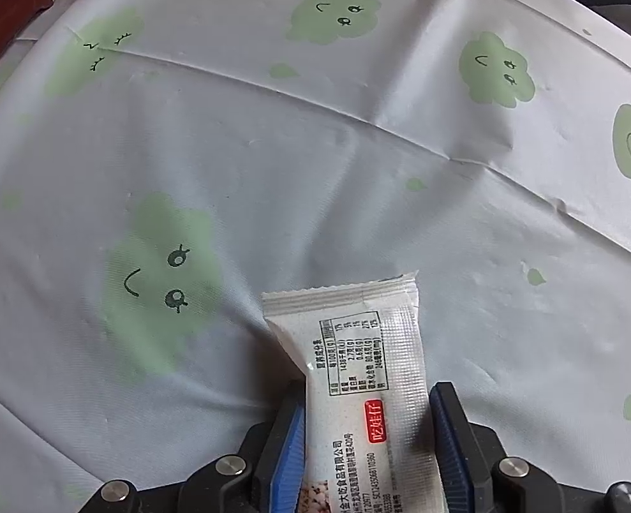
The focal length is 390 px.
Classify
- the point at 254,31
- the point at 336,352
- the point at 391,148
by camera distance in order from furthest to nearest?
the point at 254,31 → the point at 391,148 → the point at 336,352

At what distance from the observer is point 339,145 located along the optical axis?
6.00 inches

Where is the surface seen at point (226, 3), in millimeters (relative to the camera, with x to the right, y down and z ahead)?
(-55, -144, 187)

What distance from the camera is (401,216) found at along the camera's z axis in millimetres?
142

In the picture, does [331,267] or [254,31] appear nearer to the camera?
[331,267]

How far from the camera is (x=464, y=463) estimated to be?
73 mm

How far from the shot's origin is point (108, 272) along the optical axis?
130mm

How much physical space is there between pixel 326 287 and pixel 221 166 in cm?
6.3

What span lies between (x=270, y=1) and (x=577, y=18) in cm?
22.3

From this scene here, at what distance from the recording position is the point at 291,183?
0.145 m

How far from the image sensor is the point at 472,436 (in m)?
0.082

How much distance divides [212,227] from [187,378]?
53 mm

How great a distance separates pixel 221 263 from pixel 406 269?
0.210 feet

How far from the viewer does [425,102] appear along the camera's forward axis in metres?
0.164

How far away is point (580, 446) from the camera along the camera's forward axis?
10.9 cm

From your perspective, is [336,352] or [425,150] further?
[425,150]

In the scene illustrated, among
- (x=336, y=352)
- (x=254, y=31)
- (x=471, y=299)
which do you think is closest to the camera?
(x=336, y=352)

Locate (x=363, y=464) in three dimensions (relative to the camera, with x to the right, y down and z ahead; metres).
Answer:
(0.013, 0.060, 0.101)

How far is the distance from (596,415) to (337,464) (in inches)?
4.05

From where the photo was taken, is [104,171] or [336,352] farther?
[104,171]

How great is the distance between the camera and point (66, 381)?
0.115 m

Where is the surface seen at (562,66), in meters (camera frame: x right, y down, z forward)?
(0.144, -0.121, 0.184)

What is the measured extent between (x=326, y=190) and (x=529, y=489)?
11.7 cm
